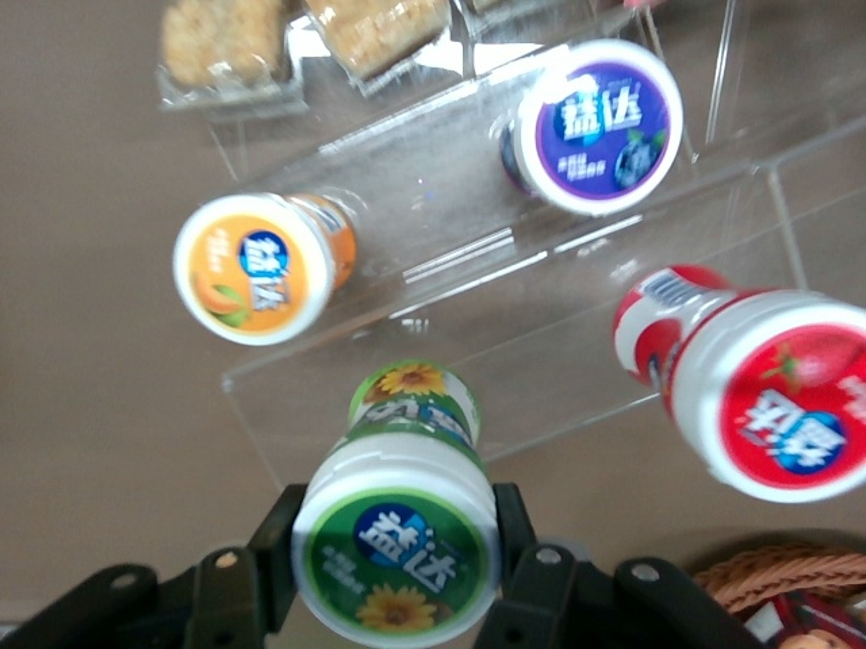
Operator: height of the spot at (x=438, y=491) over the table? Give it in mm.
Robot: 245
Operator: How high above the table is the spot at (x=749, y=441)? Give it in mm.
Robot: 230
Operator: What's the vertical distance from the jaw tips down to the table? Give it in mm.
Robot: 217
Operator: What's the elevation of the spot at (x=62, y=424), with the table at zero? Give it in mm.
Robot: 0
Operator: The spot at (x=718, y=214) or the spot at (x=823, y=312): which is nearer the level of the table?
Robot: spot at (x=718, y=214)
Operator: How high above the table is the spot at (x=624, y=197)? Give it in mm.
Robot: 169
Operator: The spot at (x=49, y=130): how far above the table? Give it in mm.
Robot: 0
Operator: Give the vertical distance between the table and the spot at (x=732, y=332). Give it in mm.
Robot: 224
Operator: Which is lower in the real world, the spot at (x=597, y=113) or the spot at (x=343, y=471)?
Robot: spot at (x=597, y=113)
